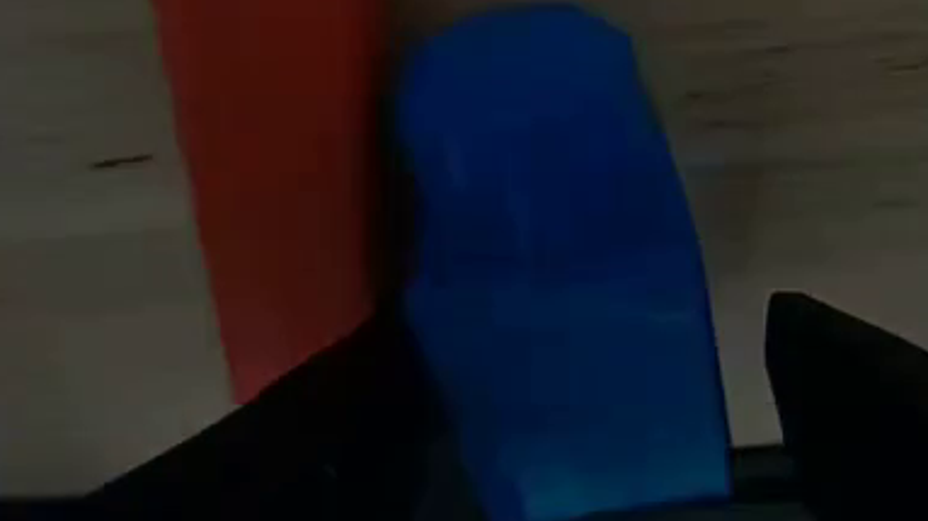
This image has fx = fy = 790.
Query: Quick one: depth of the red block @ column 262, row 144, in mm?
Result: 94 mm from the camera.
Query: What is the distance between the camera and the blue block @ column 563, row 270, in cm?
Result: Maybe 8.5 cm.
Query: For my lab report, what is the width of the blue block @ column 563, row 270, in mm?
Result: 33 mm wide.
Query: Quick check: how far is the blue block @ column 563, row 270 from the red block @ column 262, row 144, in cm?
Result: Estimated: 4.0 cm.
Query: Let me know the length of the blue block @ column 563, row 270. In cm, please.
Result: 6.1 cm, roughly.
